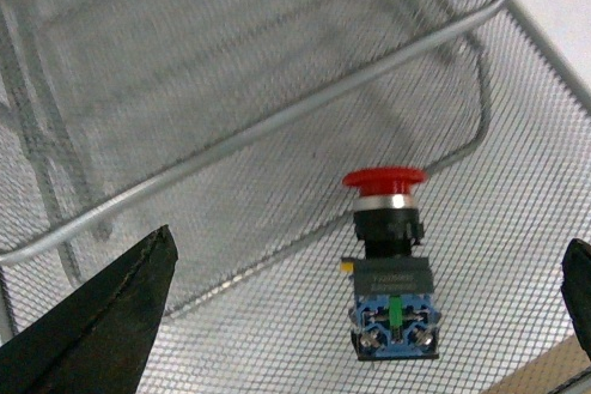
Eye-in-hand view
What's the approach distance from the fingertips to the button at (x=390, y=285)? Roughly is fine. 6 cm
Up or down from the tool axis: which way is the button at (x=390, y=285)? down
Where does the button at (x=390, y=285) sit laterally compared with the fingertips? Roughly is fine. right: 2 cm
